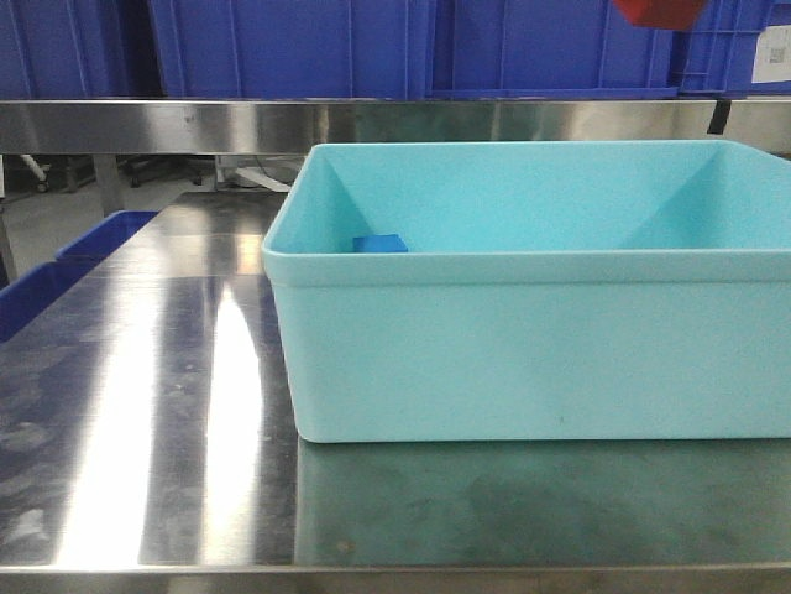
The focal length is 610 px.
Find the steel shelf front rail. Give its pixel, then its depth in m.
(166, 126), 0.686 m
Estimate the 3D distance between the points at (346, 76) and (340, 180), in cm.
32.9
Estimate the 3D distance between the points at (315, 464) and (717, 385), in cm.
19.2
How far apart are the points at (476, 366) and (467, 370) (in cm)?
0.4
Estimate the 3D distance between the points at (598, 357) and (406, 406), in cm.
9.0
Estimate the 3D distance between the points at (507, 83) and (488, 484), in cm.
68.2
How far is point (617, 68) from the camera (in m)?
0.841
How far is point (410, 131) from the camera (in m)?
0.687
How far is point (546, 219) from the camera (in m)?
0.479
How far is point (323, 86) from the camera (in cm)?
74.7
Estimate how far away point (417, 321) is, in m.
0.262
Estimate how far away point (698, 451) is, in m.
0.295
